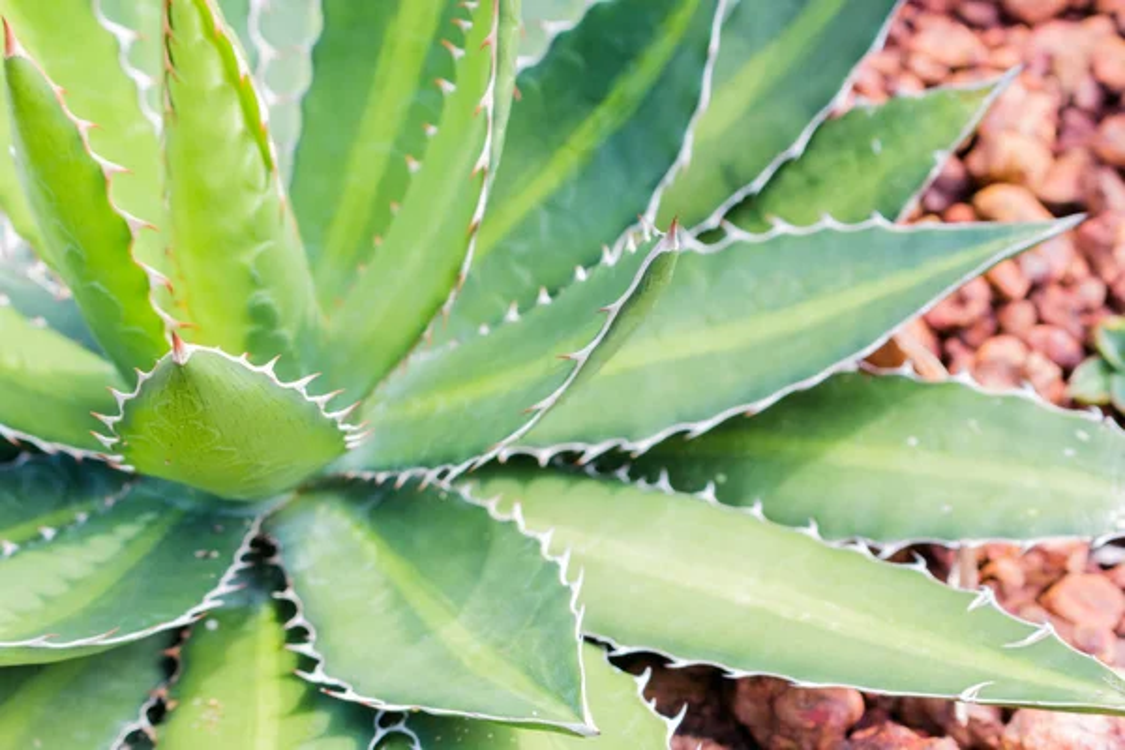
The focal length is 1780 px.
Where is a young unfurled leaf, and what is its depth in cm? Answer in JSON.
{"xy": [225, 426], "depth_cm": 54.8}
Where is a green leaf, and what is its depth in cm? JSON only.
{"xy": [769, 325], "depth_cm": 65.2}
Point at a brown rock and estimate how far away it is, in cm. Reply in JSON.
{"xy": [1009, 160], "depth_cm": 85.0}
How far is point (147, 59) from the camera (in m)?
0.651
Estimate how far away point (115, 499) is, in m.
0.630
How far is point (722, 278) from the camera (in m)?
0.662
